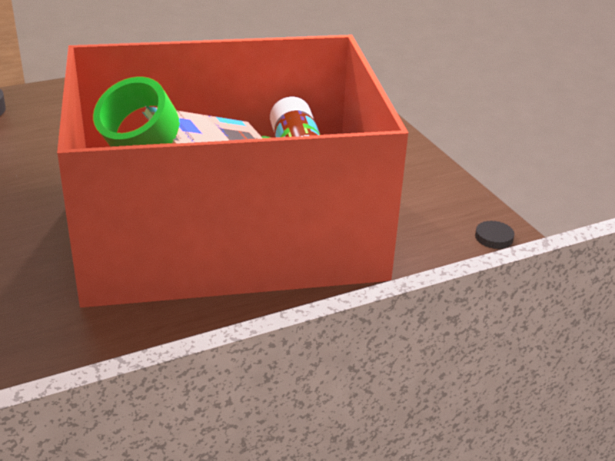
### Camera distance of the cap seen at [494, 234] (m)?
Roughly 1.22 metres.

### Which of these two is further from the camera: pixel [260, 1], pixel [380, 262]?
Pixel [260, 1].

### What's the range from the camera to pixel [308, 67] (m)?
Roughly 1.27 metres.

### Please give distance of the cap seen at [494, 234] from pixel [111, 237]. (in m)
Roughly 0.53 metres.

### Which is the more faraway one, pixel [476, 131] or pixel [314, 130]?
Pixel [476, 131].

